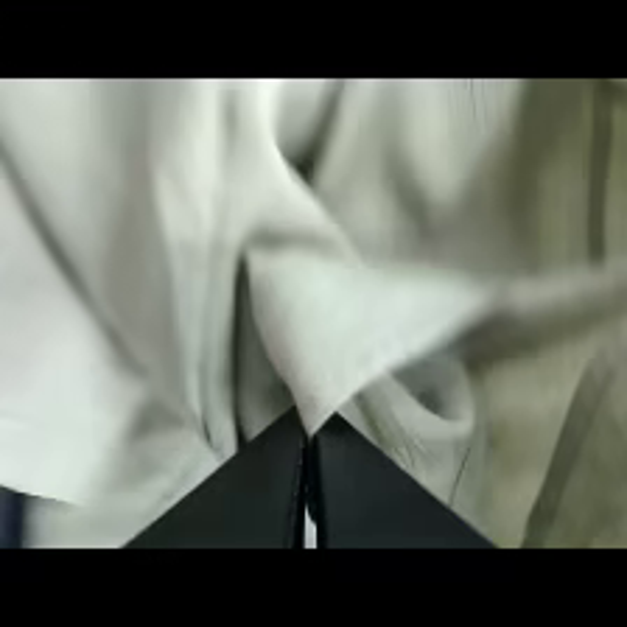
<question>Kindly provide the distance between the surface at x=57, y=267 and the surface at x=99, y=365. In inches, please. Answer in JSON.</question>
<answer>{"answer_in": 1.1}</answer>
<question>Need depth of the surface at x=37, y=373 from the camera. In inches, please. Answer in JSON.</question>
<answer>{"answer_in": 6.6}</answer>
<question>How far off is the surface at x=99, y=365 from whoever took this picture? In inches, please. Answer in JSON.</question>
<answer>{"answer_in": 6.8}</answer>
